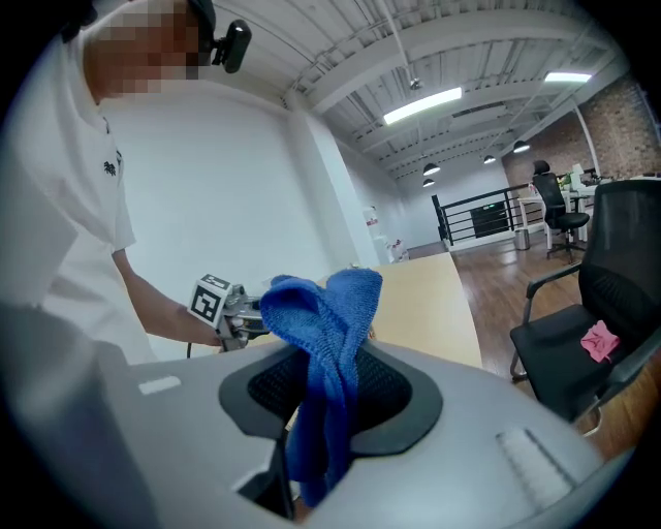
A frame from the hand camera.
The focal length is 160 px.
<question>ok so the surface at 269,161 and the surface at 468,178, which one is further away from the camera in this shot
Format: JSON</question>
<answer>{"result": "surface at 468,178"}</answer>
<question>how far away is the surface at 292,186 from the camera in this shot
(in m) Format: JSON</question>
<answer>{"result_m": 1.33}</answer>
<question>Which has more distance from the camera: the surface at 408,180 or the surface at 306,153? Format: JSON</question>
<answer>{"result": "surface at 408,180"}</answer>
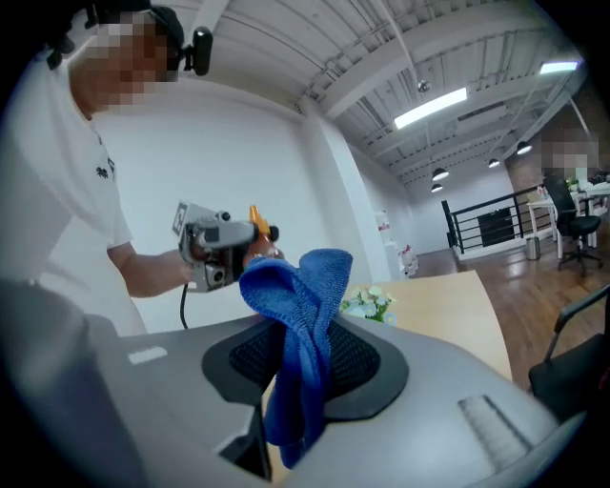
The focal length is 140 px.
<question>ok so the surface at 209,176 and the surface at 332,154, which one is further away from the camera in this shot
Format: JSON</question>
<answer>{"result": "surface at 332,154"}</answer>
<question>how far away is the surface at 304,133 from the camera in this shot
(in m) Format: JSON</question>
<answer>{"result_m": 1.45}</answer>
<question>Which has more distance from the camera: the surface at 203,140 or the surface at 337,167? Format: JSON</question>
<answer>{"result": "surface at 337,167"}</answer>
